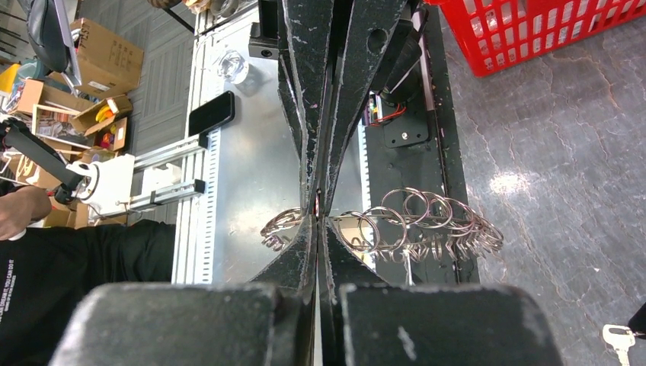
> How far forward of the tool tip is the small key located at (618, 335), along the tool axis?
1.3 cm.
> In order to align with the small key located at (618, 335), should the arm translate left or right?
Right.
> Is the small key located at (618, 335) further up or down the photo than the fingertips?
Down.
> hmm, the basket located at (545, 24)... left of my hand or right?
Right.
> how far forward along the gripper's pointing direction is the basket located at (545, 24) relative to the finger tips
30.1 cm.
